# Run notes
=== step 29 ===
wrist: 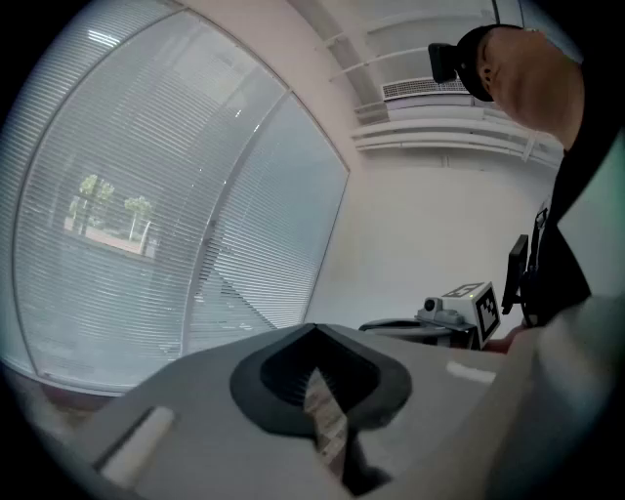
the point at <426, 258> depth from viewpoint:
1.16 m
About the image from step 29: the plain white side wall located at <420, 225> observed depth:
1.26 m
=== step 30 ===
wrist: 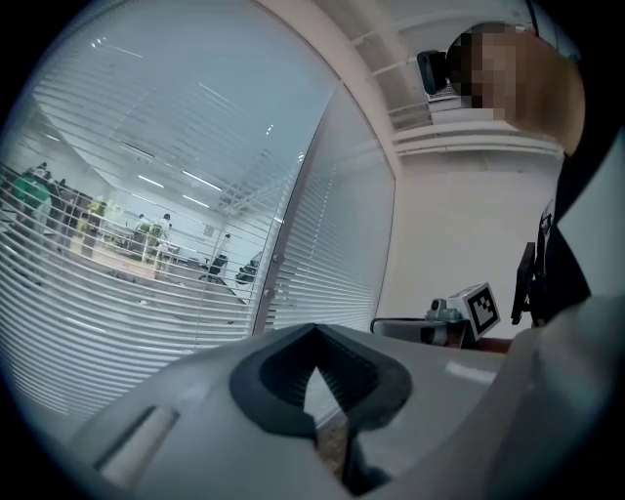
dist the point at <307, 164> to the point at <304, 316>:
0.58 m
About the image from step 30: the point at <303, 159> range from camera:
0.49 m
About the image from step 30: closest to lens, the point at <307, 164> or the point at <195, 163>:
the point at <195, 163>
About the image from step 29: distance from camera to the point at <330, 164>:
1.37 m
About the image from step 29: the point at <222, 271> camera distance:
0.79 m
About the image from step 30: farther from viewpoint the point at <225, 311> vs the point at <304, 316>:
the point at <304, 316>
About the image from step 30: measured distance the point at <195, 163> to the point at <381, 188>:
1.18 m
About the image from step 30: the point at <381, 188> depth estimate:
1.07 m
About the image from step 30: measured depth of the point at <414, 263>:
1.18 m
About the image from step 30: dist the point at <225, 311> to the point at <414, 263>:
1.40 m
